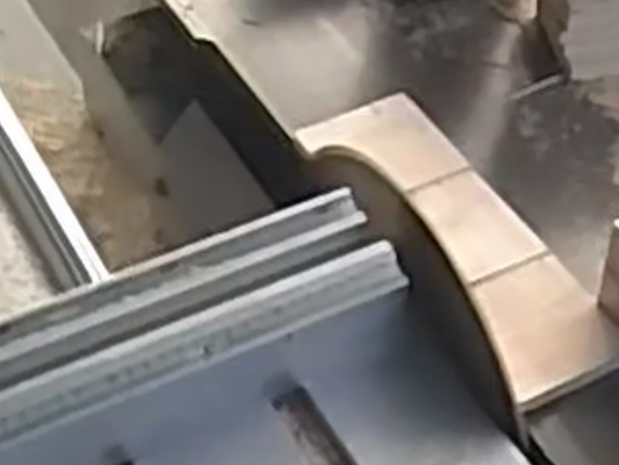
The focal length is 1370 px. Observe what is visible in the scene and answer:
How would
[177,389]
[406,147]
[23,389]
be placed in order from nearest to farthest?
[23,389] → [177,389] → [406,147]

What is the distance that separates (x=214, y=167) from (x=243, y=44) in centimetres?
10.5

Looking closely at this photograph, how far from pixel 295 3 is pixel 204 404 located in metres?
0.408

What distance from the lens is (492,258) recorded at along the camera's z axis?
84.5 centimetres

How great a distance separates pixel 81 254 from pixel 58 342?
283mm

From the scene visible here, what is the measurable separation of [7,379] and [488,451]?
0.874 ft

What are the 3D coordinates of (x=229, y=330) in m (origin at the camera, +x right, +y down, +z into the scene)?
(-0.045, 0.054, 0.763)

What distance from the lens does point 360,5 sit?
1.083 metres

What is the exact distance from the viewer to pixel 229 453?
77.4 cm

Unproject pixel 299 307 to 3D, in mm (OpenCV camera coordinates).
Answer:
(-6, 43, 779)

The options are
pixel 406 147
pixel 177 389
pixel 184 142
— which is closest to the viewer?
pixel 177 389

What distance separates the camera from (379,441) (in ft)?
2.533

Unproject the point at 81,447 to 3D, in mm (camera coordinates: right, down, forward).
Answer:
(-128, 121, 776)

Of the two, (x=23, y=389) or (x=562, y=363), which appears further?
(x=562, y=363)

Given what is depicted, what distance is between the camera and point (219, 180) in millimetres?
1012

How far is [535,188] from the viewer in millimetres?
922

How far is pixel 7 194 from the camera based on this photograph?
1.054 meters

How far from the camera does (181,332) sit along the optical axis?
2.474 ft

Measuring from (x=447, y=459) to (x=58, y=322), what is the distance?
227 mm

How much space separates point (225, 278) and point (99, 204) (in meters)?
0.383

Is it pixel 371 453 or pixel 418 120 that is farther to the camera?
pixel 418 120

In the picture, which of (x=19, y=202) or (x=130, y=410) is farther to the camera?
(x=19, y=202)

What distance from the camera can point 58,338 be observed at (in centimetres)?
73.8
